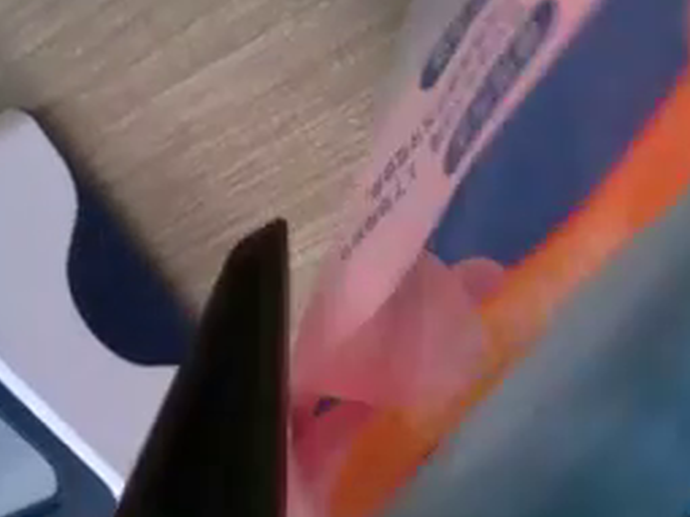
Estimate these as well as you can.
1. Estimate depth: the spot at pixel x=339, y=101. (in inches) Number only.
7.4
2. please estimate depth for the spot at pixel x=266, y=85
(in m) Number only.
0.193
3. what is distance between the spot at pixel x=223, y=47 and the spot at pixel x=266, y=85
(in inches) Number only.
0.5
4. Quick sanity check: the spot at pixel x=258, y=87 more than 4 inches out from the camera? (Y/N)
Y
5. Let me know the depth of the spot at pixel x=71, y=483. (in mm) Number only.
198
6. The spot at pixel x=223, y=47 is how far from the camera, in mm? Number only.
193
